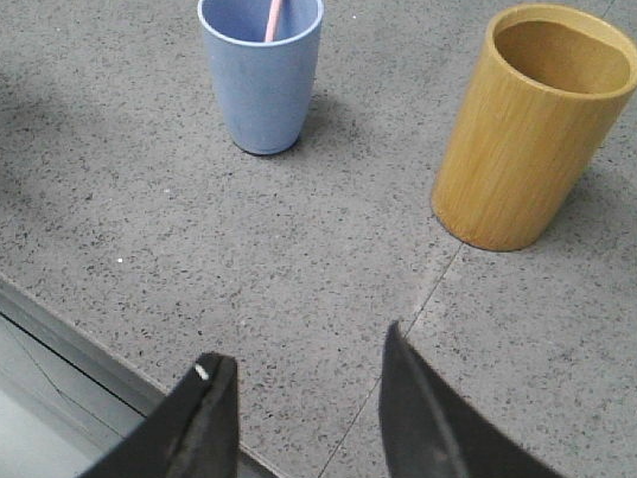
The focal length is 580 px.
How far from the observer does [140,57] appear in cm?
49.5

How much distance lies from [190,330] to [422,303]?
0.144 meters

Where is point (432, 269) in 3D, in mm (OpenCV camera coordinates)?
(74, 20, 383)

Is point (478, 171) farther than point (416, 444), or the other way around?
point (478, 171)

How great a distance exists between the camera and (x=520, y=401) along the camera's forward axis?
1.096ft

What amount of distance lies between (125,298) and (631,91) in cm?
30.2

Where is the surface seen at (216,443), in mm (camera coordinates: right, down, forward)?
(-16, 33, 93)

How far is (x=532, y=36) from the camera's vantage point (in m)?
0.346

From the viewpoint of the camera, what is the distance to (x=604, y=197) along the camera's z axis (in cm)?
43.1

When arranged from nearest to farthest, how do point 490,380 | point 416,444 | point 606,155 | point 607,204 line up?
point 416,444
point 490,380
point 607,204
point 606,155

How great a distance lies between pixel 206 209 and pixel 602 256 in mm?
267

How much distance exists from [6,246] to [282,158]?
197 mm

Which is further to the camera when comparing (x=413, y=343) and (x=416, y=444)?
(x=413, y=343)

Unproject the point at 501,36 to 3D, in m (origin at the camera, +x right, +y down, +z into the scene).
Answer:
(0.102, -0.114, 0.333)

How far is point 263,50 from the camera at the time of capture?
0.343 metres

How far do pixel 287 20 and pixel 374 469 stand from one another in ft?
0.949

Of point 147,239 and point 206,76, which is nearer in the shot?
point 147,239

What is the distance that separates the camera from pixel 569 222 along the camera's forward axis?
1.360 ft

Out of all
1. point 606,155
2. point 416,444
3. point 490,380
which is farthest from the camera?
point 606,155

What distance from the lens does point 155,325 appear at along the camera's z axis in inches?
13.63

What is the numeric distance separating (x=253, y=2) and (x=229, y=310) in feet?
0.681

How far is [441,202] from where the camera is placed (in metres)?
0.396

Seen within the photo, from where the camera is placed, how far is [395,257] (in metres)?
0.387
